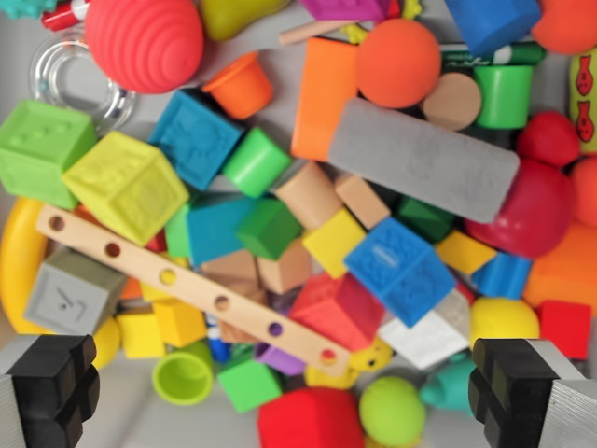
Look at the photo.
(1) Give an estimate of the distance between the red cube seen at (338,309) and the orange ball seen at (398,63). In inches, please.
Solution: 7
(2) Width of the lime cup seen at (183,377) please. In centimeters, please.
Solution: 6
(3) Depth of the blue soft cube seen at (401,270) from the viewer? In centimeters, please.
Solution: 34
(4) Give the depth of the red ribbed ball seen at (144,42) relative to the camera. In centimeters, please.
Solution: 31
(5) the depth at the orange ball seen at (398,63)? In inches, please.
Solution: 13
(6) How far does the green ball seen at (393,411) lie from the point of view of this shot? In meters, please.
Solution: 0.43
